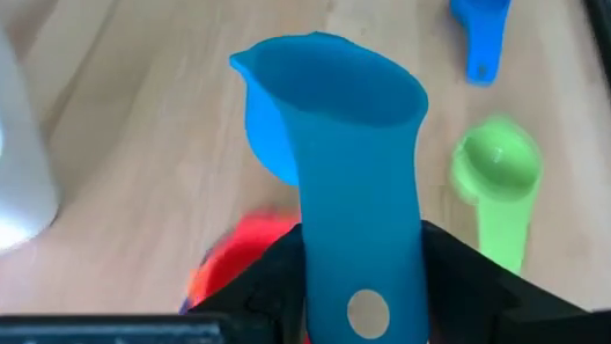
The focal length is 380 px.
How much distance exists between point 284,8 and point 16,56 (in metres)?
0.227

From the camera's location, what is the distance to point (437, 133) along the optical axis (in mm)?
321

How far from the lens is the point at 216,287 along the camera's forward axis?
0.188m

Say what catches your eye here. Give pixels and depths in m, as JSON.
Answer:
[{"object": "dark blue cup", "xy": [479, 4], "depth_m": 0.364}, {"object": "bowl", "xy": [323, 92], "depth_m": 0.115}]

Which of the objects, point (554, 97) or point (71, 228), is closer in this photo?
point (71, 228)

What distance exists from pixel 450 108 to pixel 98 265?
0.303 meters

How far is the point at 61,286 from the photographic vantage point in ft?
0.768

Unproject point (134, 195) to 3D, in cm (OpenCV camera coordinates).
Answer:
(-11.9, 1.6, 26.5)

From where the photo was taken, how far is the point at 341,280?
0.282ft

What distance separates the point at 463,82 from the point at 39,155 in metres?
0.348

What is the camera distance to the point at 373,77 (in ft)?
0.398

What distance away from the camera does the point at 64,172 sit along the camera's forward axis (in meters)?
0.266

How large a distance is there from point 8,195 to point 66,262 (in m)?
0.062

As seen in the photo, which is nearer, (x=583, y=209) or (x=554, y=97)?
(x=583, y=209)

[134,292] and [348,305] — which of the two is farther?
[134,292]

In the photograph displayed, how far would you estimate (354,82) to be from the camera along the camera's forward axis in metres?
0.119

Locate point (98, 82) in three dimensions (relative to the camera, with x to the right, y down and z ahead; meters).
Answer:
(-0.163, -0.071, 0.302)

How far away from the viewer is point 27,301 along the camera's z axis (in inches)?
8.99
